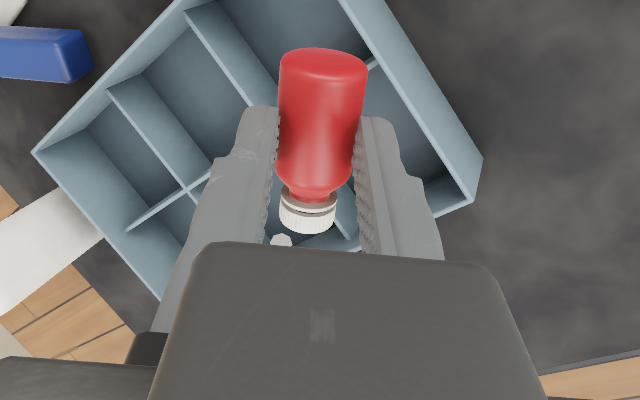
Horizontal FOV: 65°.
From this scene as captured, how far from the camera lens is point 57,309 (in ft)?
1.766

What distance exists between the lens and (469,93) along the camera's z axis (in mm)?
265

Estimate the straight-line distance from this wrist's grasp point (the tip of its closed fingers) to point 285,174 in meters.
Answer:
0.017

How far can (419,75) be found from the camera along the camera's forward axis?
0.251m

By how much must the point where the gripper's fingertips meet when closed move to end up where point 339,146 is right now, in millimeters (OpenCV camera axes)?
(7, 5, -6)

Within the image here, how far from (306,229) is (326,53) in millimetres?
62

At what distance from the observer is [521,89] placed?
0.255m

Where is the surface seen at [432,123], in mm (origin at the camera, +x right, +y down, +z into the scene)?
(53, -36, 237)

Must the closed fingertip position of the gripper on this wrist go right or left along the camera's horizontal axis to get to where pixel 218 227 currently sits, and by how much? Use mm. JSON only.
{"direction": "left", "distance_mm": 20}

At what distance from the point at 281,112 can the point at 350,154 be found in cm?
2.7

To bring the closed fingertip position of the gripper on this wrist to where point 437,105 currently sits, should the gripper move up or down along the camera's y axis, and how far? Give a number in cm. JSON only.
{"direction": "up", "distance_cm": 2.6}

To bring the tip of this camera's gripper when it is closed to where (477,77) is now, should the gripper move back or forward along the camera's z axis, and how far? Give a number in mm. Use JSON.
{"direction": "forward", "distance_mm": 92}

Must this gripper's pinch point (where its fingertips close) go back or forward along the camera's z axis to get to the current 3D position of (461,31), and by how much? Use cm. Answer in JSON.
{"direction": "forward", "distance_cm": 8.4}

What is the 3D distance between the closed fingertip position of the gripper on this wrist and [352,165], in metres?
0.018

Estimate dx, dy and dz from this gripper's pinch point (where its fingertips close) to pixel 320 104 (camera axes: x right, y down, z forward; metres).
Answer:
(0.001, -0.007, -0.016)

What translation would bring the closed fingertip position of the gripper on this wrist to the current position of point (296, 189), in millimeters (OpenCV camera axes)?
(-7, 18, 4)

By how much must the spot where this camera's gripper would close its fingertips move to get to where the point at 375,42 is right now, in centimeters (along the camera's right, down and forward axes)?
(2.6, -4.8, 5.6)

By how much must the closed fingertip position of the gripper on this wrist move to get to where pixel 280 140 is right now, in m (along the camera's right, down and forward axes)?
(-0.012, 0.002, -0.002)

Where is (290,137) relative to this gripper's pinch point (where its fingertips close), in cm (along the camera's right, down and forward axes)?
(-0.8, 0.2, -0.7)

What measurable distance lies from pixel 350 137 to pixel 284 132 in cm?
2.1
